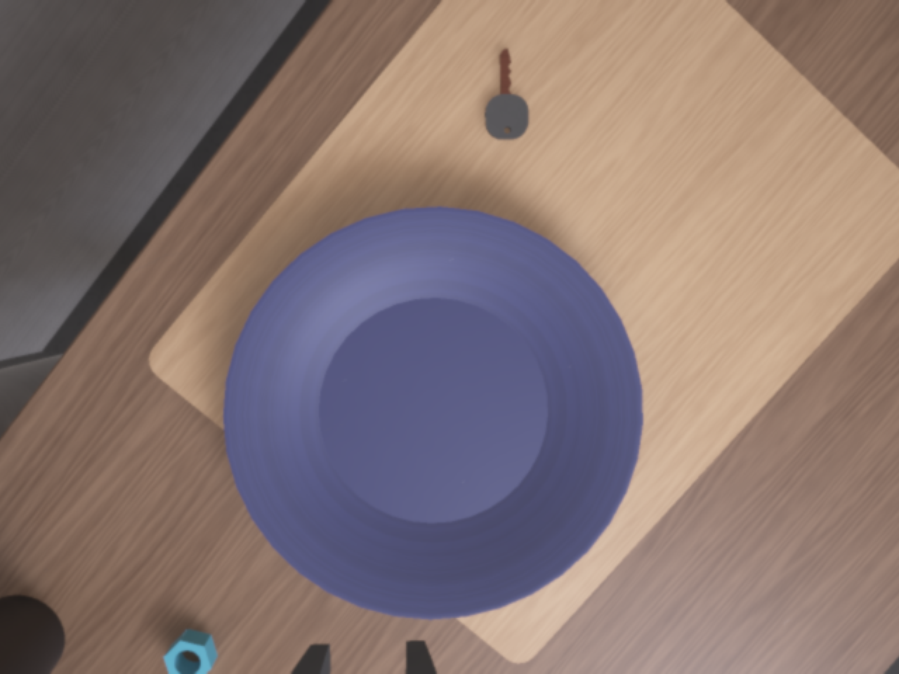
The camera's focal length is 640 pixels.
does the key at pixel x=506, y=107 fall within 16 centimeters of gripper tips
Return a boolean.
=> false
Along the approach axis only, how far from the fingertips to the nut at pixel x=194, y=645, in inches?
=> I'd say 9.8 inches.
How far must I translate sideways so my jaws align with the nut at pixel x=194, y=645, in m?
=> 0.122 meters to the left, approximately.
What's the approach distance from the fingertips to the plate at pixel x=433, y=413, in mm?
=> Still 254 millimeters.
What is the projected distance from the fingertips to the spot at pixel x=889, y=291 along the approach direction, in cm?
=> Around 25.8 centimeters to go.
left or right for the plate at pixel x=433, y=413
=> Confirmed: right.
